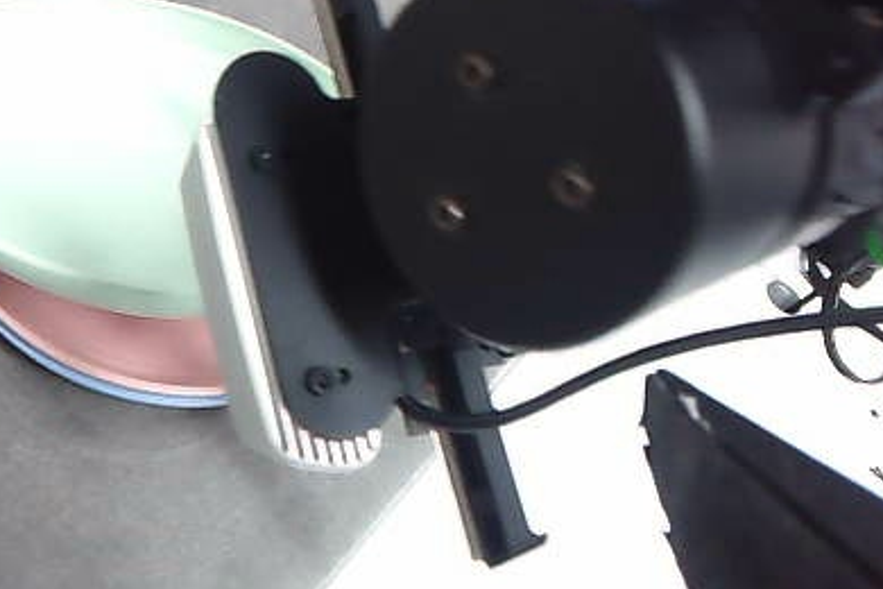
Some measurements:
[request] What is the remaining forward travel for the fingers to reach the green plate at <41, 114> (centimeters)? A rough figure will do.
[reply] 27
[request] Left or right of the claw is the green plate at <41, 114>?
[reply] left
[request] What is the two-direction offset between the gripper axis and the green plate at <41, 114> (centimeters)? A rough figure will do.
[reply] 10 to the left; 5 down
